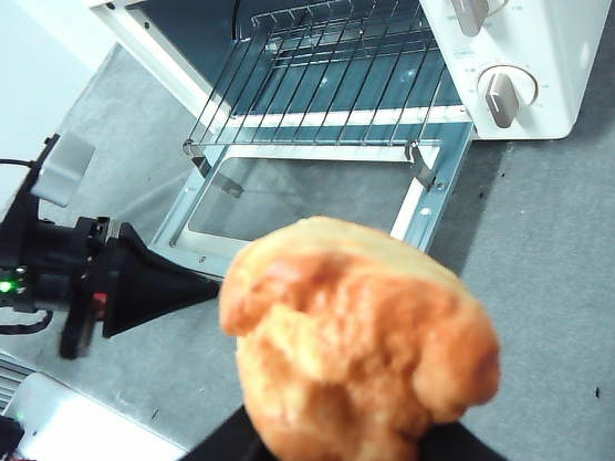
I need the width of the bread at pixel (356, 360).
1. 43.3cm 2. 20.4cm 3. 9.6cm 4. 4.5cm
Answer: 4.
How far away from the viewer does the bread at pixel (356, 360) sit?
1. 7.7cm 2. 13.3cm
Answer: 1.
